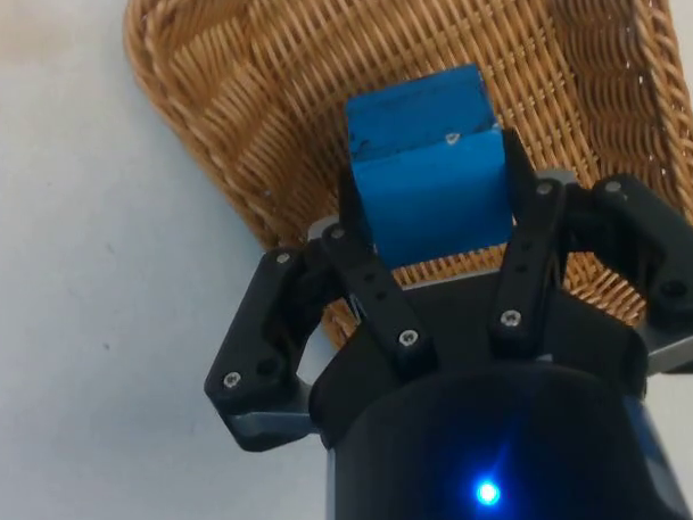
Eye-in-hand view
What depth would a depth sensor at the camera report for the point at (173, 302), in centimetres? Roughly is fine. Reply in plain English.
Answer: 39 centimeters.
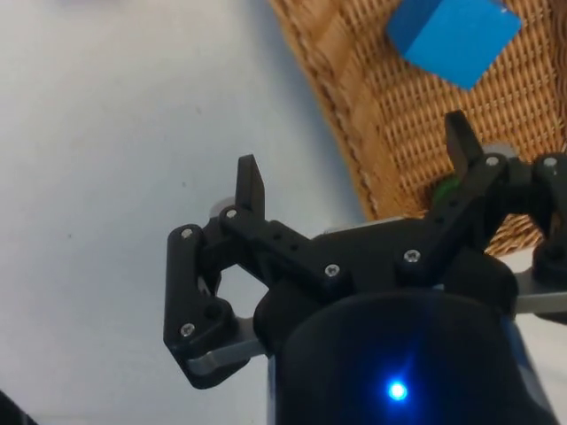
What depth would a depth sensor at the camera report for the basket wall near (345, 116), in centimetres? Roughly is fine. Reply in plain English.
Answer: 34 centimeters.
